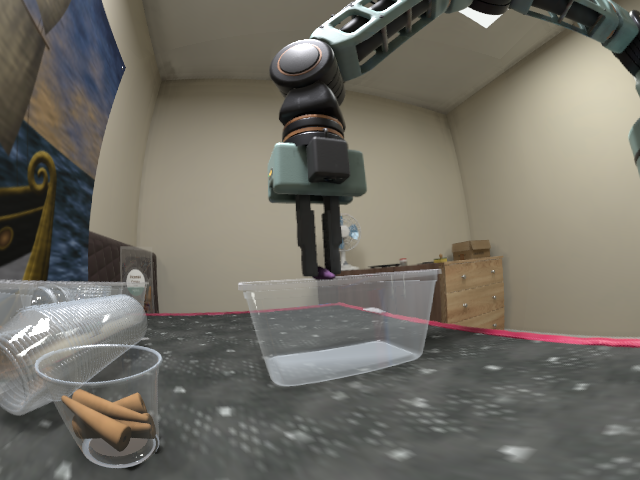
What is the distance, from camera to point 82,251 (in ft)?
1.47

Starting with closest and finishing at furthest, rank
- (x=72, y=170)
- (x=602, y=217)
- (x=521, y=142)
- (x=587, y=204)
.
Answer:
1. (x=72, y=170)
2. (x=602, y=217)
3. (x=587, y=204)
4. (x=521, y=142)

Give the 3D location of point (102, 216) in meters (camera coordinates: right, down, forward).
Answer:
(-1.153, -0.125, 1.086)

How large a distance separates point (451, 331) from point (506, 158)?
246.4cm

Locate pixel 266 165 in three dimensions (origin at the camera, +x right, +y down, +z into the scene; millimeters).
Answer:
(-410, -571, 1968)

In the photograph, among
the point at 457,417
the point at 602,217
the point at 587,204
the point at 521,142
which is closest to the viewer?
the point at 457,417

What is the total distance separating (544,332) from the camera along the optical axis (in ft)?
5.23

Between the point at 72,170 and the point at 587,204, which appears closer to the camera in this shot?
the point at 72,170

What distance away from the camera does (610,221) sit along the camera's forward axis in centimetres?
106.5

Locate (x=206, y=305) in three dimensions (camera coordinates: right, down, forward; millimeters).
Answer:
(-786, 454, 1701)

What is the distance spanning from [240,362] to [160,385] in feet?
0.29

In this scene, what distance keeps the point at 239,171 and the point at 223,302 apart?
3.159 ft

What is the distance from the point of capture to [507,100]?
1836mm

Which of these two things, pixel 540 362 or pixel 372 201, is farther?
pixel 372 201

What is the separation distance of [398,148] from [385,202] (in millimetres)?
596

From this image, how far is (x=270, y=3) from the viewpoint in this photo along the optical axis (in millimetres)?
1246

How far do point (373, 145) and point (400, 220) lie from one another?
720mm

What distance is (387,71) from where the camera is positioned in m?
2.02

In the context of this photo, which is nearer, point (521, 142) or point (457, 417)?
point (457, 417)

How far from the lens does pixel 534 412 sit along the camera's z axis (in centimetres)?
8.6

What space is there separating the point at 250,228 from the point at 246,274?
0.33 meters

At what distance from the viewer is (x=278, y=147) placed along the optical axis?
0.731ft

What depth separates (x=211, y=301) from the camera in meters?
1.72
